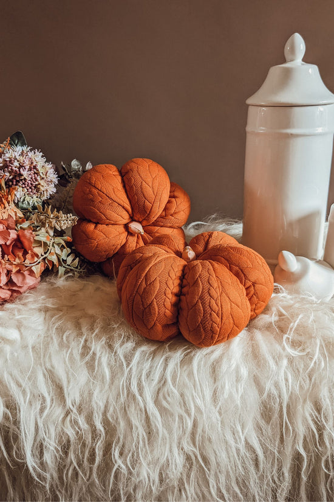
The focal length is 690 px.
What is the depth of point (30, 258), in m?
0.856
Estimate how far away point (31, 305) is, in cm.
83.5
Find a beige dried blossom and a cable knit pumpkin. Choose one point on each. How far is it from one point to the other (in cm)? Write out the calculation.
Beige dried blossom: at (53, 218), depth ≈ 89.0 cm
Cable knit pumpkin: at (194, 288), depth ≈ 74.6 cm
Gap in the image plane ≈ 19.4 cm
Depth gap = 89.0 − 74.6 = 14.4 cm
Distance = √(gap in the image plane² + depth gap²) = √(19.4² + 14.4²) = 24.2 cm
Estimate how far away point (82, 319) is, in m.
0.809
